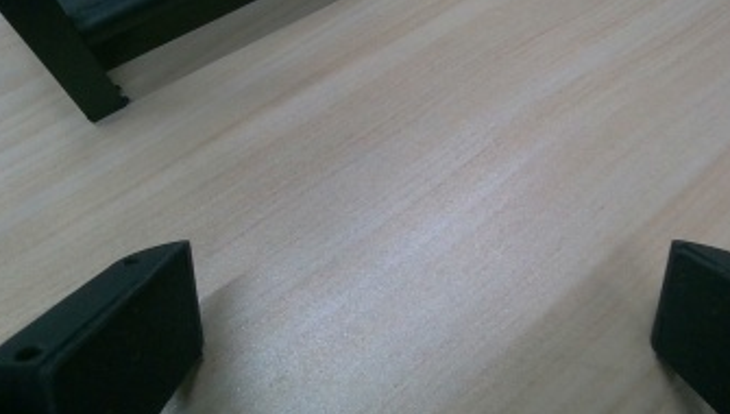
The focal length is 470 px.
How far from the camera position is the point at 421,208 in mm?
149

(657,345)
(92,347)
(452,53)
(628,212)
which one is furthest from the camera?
(452,53)

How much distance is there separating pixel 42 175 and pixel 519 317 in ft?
0.530

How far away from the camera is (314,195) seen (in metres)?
0.154

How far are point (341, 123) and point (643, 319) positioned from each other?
113 millimetres

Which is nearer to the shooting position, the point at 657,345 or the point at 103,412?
the point at 103,412

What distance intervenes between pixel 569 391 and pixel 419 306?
4.5cm

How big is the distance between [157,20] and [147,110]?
0.037 m

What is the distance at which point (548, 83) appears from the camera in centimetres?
17.4

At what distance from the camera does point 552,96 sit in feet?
0.560

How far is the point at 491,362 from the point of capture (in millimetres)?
123

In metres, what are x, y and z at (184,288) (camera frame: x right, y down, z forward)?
(-0.035, 0.016, 0.091)

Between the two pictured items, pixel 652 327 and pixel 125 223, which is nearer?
pixel 652 327

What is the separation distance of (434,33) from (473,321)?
11.7 centimetres

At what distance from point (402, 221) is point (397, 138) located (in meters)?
0.033

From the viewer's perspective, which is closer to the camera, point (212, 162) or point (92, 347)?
point (92, 347)

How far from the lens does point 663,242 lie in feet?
0.456

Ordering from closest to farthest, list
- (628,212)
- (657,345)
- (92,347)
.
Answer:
(92,347) < (657,345) < (628,212)

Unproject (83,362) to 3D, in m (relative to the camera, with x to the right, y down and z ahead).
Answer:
(-0.038, 0.021, 0.064)

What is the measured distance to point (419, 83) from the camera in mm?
177

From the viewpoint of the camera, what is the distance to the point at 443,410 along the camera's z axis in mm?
118

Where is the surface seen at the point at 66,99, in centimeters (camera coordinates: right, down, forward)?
(-11.2, -4.0, 18.1)

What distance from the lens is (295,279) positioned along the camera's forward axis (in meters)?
0.139
